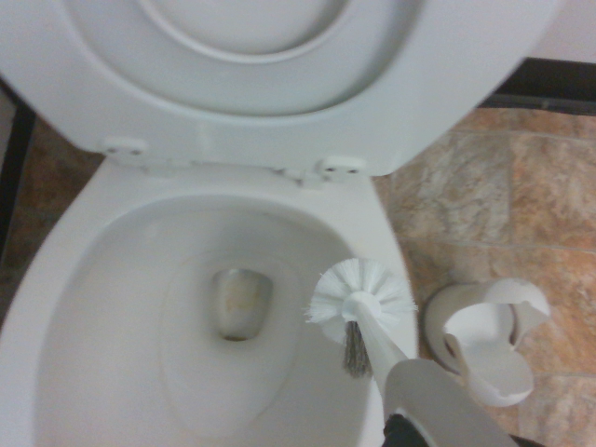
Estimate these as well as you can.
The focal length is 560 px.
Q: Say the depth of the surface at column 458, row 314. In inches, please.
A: 30.9 inches
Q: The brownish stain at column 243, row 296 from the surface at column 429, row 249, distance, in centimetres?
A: 31.2 centimetres
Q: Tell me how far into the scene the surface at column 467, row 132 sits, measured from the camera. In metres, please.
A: 0.959 metres
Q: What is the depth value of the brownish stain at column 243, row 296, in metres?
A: 0.785 metres
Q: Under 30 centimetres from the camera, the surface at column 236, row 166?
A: No
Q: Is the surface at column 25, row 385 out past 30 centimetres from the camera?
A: Yes
